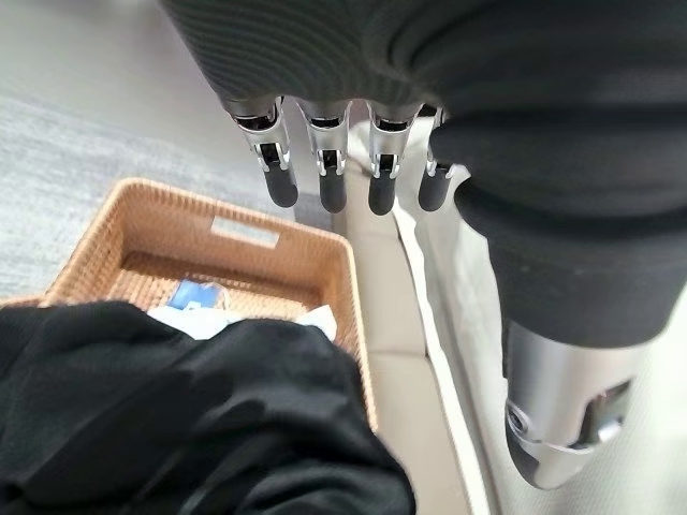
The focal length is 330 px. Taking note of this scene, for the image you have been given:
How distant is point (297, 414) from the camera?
211 millimetres

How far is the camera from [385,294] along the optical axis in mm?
429

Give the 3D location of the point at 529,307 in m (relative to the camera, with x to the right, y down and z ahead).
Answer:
(0.033, 0.006, 0.061)

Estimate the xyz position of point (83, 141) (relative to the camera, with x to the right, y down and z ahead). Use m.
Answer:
(-0.530, -0.267, 0.658)

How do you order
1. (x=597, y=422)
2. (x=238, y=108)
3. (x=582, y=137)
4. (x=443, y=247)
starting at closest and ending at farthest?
(x=582, y=137) < (x=597, y=422) < (x=238, y=108) < (x=443, y=247)

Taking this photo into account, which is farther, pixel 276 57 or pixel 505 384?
pixel 505 384

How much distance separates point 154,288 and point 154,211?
89 millimetres

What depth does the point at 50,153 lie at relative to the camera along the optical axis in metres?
0.602

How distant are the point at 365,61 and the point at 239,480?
0.703 feet

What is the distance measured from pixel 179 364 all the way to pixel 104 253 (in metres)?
0.187

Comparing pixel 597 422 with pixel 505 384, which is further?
pixel 505 384

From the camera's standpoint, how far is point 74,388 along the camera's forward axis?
0.180 m

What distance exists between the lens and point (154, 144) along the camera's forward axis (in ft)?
2.449

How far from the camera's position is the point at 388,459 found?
0.762 feet

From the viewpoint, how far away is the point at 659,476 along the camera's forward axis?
20.2cm

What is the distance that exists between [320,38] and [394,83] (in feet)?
0.066

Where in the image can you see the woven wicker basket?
[268,252]

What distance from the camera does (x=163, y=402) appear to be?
0.192m
